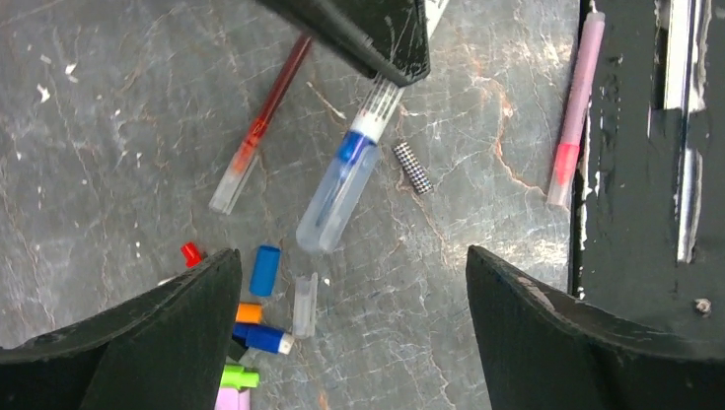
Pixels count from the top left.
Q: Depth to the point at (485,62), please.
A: 27.0 cm.
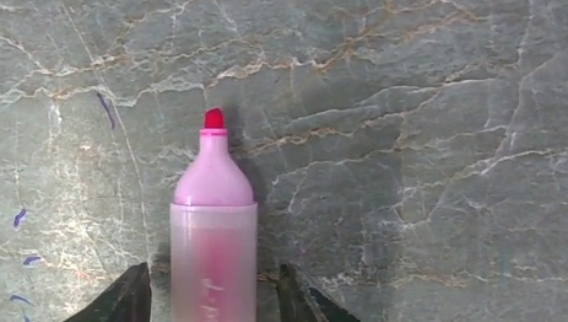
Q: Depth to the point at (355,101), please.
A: 14.8 cm.
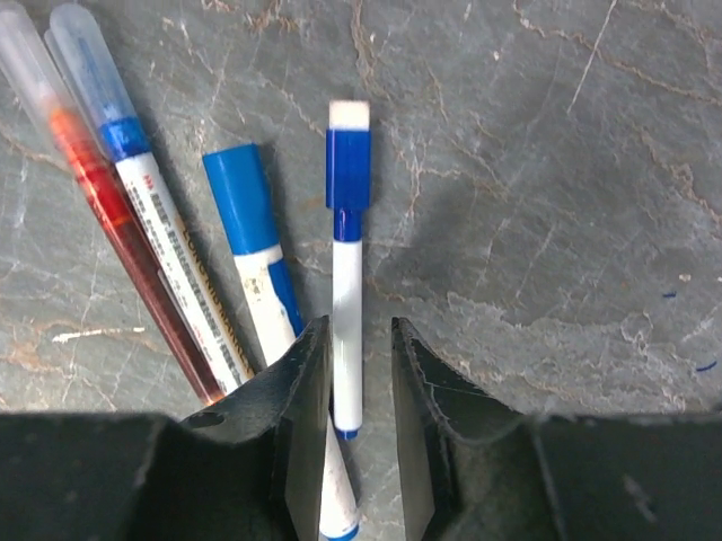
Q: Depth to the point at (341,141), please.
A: 13.7 cm.
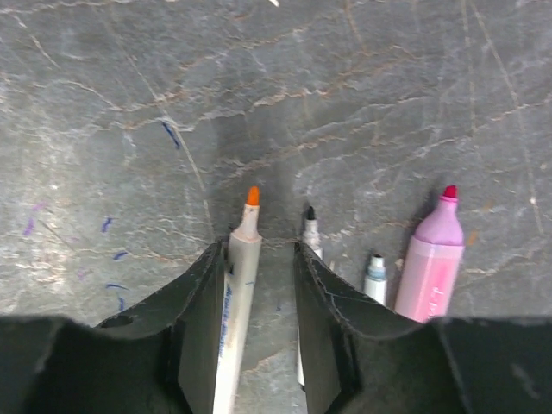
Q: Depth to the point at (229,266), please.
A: 14.9 cm.
